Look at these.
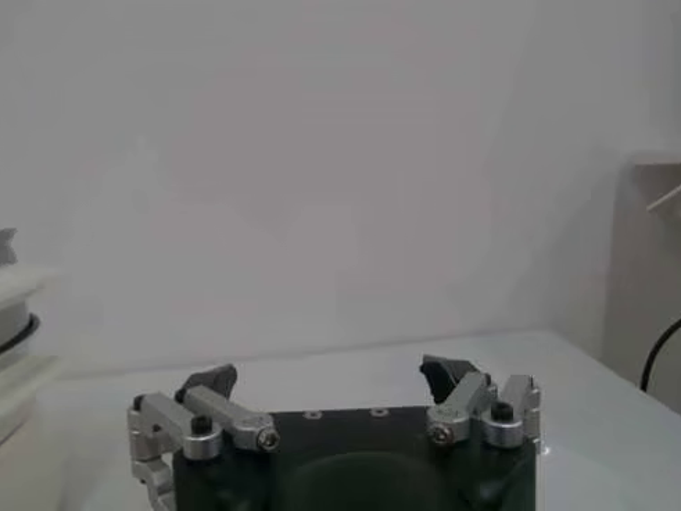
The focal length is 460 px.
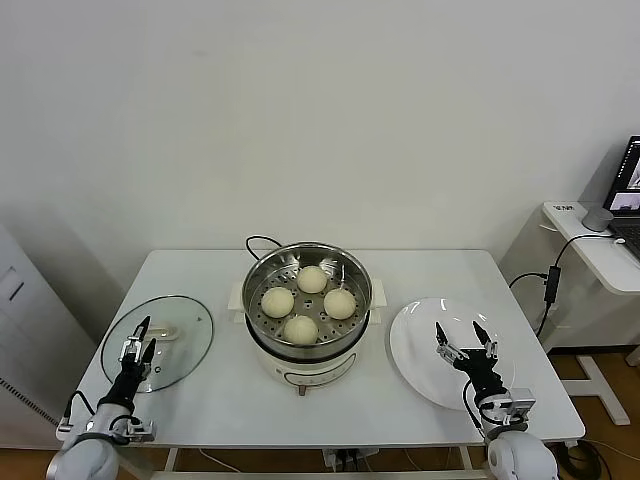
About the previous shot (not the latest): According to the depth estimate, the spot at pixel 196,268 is 0.60 m from the camera.
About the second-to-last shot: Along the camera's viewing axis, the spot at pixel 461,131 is 0.58 m out.
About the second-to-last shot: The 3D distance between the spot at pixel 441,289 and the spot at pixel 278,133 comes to 0.29 m.
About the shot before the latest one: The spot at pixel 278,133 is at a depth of 0.57 m.
